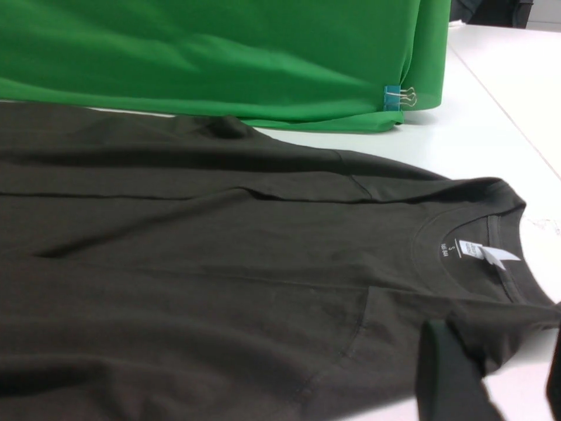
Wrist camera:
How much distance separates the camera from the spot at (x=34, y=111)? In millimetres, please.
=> 648 mm
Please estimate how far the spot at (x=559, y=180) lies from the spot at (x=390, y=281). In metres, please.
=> 0.260 m
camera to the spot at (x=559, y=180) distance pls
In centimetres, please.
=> 53.0 cm
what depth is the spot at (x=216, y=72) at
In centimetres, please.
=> 64.0 cm
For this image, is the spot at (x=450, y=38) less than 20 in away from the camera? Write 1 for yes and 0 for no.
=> 0
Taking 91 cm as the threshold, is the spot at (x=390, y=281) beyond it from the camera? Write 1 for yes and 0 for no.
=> 0
